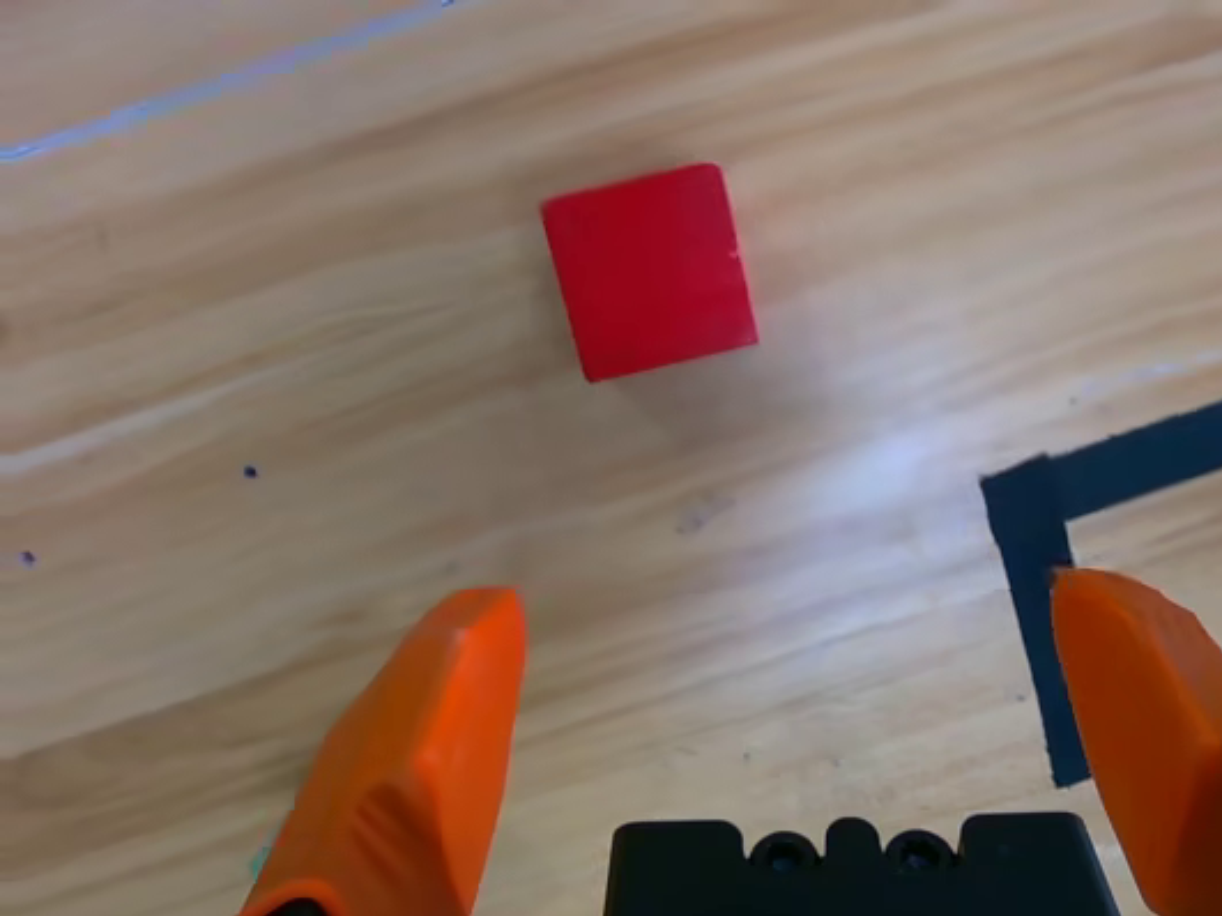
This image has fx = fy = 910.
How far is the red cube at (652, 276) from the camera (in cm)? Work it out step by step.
True size ≈ 3.9 cm
Edges: (629, 182), (674, 363)
Size in the image = √((674 - 629)² + (363 - 182)²) = 187 px
Distance = focal length · true size / size in the image = 910 · 3.9 / 187 = 19.0 cm
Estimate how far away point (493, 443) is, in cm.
24.4
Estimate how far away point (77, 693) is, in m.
0.26
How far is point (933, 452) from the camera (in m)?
0.25
